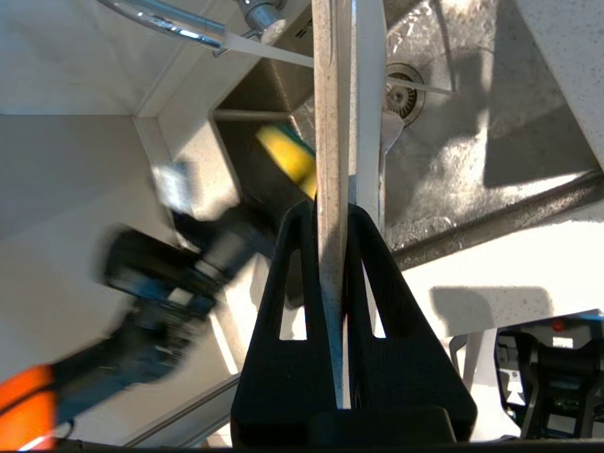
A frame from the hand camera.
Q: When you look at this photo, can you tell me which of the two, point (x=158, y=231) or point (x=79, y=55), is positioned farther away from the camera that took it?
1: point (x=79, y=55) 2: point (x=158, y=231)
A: 2
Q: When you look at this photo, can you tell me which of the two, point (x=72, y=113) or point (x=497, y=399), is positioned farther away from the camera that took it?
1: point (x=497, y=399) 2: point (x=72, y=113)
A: 1
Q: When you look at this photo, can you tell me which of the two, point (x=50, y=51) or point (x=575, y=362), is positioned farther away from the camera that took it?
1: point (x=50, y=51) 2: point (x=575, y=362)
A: 2
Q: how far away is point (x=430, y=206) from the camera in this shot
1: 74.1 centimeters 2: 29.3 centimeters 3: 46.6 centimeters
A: 1
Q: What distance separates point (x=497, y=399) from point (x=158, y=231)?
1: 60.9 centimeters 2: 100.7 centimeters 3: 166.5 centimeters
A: 2
